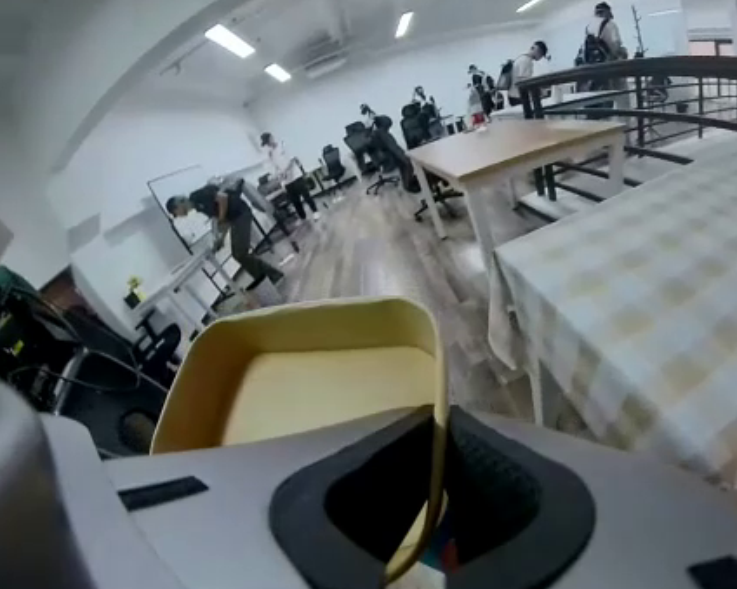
Prompt: In this image, which is closer: pixel (598, 360) or pixel (345, 395)?
Response: Pixel (345, 395).

Prompt: i need the depth for the container at (317, 391)
Response: 16.1 cm.

Prompt: Could you estimate how far pixel (597, 268) is from the camera?
Response: 23.4 cm.

Prompt: Say how far the container at (317, 391) is from pixel (598, 360).
Response: 24.3 cm.

Prompt: How far off is pixel (598, 313) from whoever took this picture?
Response: 19.8 cm.

Prompt: what is distance of pixel (240, 353) to the camera
Response: 18.5 cm.

Prompt: Pixel (334, 209) or pixel (591, 98): which one is nearer the camera?
Response: Pixel (591, 98).

Prompt: Could you tell me how far apart pixel (240, 353) and pixel (597, 268) really are?
Response: 36.7 cm.

